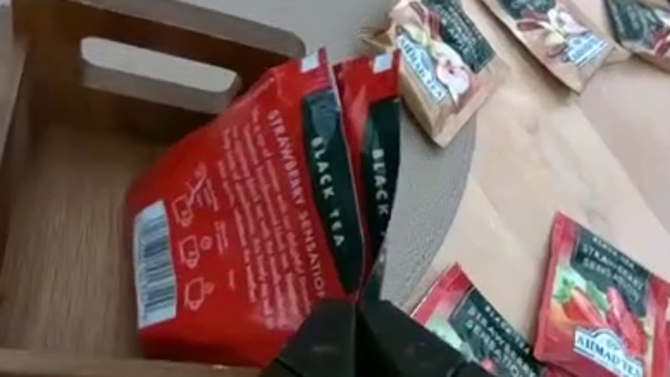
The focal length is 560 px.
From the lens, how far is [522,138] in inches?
10.64

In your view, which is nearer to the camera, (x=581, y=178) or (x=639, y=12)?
(x=581, y=178)

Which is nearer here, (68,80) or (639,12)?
(68,80)

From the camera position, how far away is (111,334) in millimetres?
148

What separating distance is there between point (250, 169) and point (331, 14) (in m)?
0.15

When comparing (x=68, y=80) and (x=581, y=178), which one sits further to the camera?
(x=581, y=178)

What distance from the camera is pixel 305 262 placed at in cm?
11.5

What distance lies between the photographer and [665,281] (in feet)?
0.89

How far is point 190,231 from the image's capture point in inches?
5.06

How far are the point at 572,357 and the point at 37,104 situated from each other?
0.20 m

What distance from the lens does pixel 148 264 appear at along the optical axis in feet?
0.43

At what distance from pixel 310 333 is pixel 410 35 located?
18.8 centimetres

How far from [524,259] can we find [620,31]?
0.18 metres

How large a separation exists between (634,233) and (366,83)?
0.21 metres

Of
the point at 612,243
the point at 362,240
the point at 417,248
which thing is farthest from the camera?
the point at 612,243

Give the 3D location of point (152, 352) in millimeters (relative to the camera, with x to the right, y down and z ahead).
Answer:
(-43, 39, 127)

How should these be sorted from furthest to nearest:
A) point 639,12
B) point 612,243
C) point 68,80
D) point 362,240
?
1. point 639,12
2. point 612,243
3. point 68,80
4. point 362,240

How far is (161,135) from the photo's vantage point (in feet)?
0.54

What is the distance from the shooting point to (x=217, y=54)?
13.4 centimetres

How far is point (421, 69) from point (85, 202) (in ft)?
0.49

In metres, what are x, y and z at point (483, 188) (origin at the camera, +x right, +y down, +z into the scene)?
(0.063, 0.000, 0.245)

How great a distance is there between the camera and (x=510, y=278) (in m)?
0.23

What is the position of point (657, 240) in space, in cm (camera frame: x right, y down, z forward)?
(15.7, 2.6, 28.2)
